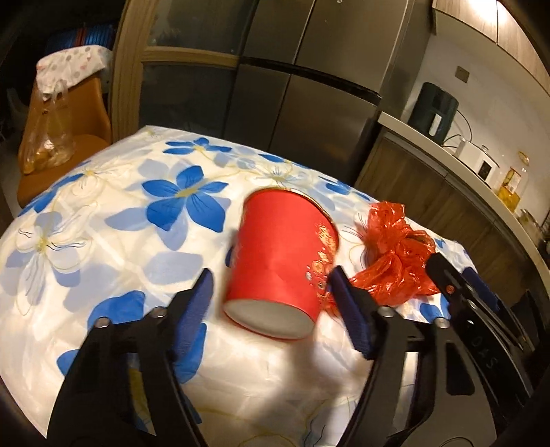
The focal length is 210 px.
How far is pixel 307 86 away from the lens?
2.225 ft

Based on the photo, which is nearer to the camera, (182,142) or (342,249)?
(342,249)

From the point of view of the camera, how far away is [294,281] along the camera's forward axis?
0.098 m

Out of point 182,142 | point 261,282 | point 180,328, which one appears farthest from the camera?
point 182,142

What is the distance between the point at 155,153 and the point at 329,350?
0.960 ft

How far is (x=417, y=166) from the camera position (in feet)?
2.098

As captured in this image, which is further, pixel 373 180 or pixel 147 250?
pixel 373 180

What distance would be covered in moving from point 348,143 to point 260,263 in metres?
0.698

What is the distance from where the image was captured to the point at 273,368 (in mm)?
101

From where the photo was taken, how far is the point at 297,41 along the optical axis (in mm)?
608

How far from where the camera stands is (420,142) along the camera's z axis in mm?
584

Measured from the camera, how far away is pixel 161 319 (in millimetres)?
66

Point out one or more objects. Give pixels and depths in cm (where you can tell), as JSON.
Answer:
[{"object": "red paper cup", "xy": [281, 261], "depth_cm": 10.5}, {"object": "crumpled red plastic bag", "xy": [395, 254], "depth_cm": 15.4}, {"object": "orange chair", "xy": [90, 113]}]

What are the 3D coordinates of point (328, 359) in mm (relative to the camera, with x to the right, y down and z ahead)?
(37, 93, 113)

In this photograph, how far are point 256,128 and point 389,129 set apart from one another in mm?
588

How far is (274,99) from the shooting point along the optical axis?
79.3 cm

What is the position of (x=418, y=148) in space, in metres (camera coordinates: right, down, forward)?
(0.543, -0.263, 0.611)

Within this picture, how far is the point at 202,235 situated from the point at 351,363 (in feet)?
0.493
